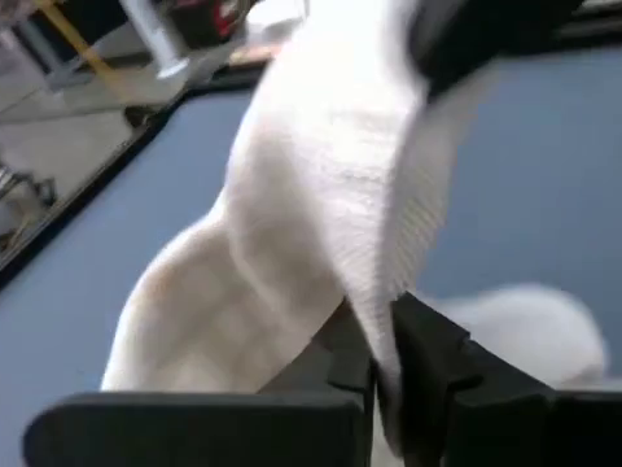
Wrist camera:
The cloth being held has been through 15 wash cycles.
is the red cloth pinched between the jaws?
There's a cloth pinched there, but it's white, not red.
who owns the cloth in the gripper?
Can't tell who owns it from the photo.
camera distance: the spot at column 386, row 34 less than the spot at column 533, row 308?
Yes
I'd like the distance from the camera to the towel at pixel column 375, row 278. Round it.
8 cm
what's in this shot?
A black gripper is holding up a white cloth over a blue-grey surface with a dark edge, with more white cloth lying behind it and a blurry cluttered floor in the background.
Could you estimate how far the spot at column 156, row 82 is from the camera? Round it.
372 cm
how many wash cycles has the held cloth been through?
15 wash cycles
